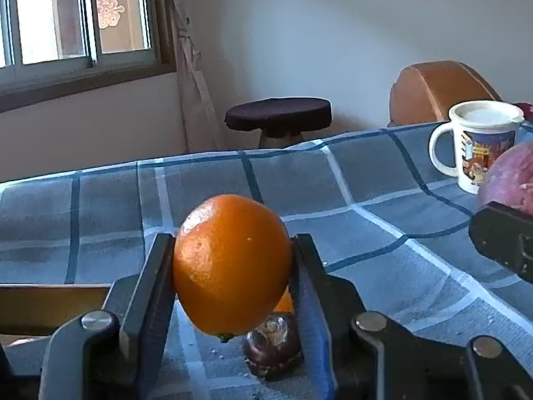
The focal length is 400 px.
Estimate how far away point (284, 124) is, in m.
2.173
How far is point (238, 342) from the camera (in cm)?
24.2
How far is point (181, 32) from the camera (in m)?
2.491
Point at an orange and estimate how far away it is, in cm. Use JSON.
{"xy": [231, 266], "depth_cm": 9.7}
